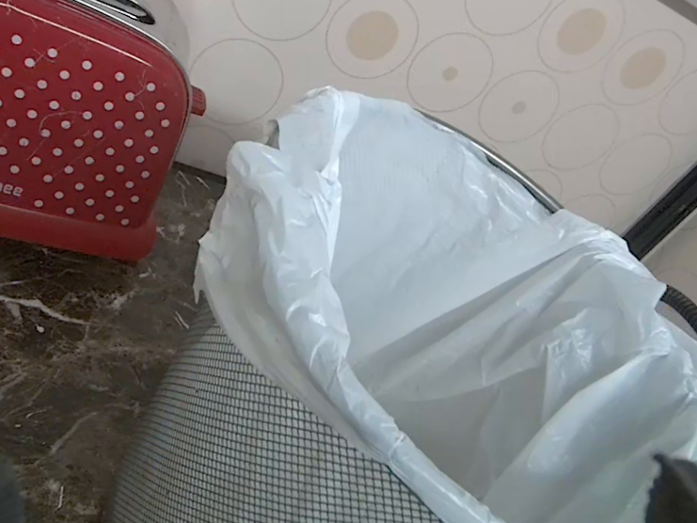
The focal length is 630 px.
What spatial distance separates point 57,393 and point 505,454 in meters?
0.310

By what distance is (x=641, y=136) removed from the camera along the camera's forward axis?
853 millimetres

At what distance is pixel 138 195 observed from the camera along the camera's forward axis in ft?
1.700

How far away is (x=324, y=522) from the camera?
263 millimetres

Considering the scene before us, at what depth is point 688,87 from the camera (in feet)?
2.645

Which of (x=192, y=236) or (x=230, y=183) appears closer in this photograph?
(x=230, y=183)

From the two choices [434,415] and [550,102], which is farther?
[550,102]

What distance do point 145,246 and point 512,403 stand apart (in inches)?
12.82

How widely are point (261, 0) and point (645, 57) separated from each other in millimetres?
479

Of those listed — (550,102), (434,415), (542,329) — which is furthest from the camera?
(550,102)

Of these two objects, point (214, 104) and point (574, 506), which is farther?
point (214, 104)

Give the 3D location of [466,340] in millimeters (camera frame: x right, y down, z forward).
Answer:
(79, 47, 449)

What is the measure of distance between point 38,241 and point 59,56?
150mm

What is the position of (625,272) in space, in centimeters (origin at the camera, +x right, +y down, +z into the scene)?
(16.3, 0.3, 38.3)

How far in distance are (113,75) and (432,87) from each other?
402 millimetres

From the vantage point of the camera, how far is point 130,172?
501 mm

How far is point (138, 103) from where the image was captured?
0.466m

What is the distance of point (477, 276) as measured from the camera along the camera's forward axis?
438 mm

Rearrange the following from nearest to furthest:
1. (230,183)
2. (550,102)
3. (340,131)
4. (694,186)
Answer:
1. (230,183)
2. (340,131)
3. (550,102)
4. (694,186)

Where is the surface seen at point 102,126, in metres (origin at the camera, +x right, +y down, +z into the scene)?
(-0.189, -0.098, 0.468)

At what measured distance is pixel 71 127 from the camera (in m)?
0.460

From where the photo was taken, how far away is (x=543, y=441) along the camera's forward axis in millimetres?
381

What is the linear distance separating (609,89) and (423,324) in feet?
1.612
